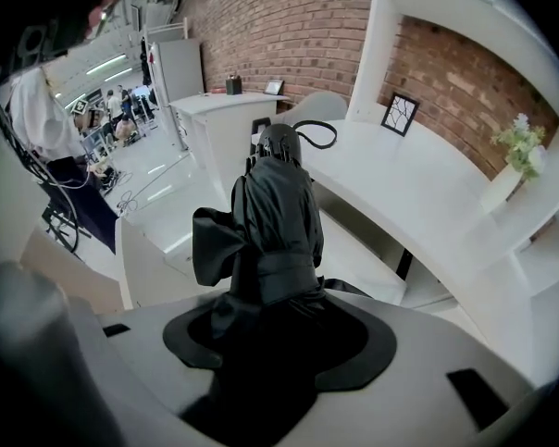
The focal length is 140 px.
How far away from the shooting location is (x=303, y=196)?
0.308 ft

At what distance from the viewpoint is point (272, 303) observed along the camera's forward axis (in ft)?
0.241

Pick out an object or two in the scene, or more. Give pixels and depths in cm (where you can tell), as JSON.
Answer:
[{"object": "black folded umbrella", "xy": [277, 232], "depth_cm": 8.4}, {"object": "open white drawer", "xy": [364, 260], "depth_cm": 24.2}, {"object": "white desk", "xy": [424, 190]}, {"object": "small plant", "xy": [518, 149]}]

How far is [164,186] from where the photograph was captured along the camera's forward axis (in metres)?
1.241

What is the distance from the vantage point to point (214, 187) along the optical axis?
3.698 ft

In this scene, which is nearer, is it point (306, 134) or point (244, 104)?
point (306, 134)

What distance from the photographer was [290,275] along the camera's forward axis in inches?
3.08

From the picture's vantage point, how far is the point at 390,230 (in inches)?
4.93

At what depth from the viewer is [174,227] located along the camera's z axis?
3.242 feet

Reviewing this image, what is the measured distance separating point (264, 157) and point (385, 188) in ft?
0.539

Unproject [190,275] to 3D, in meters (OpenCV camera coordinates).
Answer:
(-0.202, 0.118, 0.279)

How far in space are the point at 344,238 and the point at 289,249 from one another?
8.28 inches

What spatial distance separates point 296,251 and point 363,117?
23.98 inches

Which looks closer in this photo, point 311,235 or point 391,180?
point 311,235

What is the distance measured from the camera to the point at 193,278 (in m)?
0.278

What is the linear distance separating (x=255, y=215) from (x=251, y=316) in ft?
0.189

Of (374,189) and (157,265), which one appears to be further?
(157,265)

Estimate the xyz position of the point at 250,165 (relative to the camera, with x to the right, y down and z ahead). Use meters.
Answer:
(-0.024, -0.048, 0.110)
